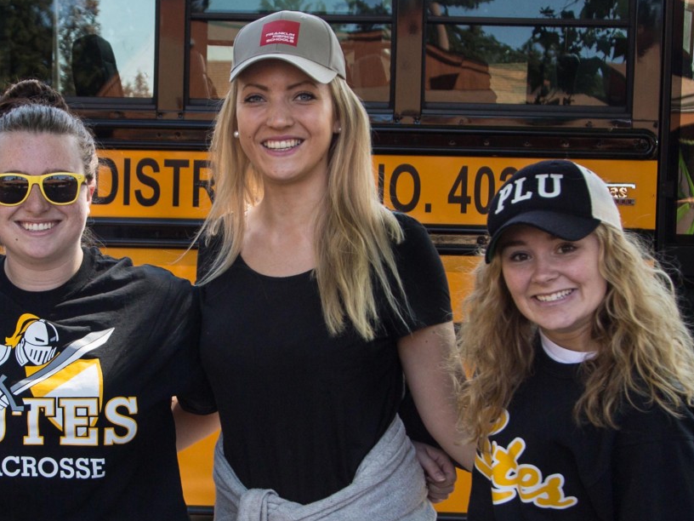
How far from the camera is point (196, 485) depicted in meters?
4.18

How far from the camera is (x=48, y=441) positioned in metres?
2.20

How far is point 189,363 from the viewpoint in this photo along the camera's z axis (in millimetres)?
2339

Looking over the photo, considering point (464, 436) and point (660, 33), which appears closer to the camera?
point (464, 436)

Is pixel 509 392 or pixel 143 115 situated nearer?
pixel 509 392

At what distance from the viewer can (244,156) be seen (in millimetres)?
2522

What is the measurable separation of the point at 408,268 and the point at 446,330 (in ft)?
0.45

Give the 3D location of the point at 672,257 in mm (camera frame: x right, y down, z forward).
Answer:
(951, -8, 4237)

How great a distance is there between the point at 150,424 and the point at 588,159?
87.5 inches

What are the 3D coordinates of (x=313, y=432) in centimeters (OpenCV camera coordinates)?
(-6, 29, 233)

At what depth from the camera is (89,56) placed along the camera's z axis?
4070mm

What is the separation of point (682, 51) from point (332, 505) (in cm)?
235

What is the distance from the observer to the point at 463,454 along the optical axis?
245 centimetres

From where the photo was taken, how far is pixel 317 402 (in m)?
2.32

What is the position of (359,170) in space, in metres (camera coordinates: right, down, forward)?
(0.02, -0.15, 2.42)

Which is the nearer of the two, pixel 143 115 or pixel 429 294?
pixel 429 294

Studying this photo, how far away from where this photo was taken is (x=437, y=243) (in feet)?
13.9

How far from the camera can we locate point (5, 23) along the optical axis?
4021 mm

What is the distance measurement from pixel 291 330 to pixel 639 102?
218 cm

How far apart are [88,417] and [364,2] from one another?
2.18 m

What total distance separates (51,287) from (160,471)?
36 centimetres
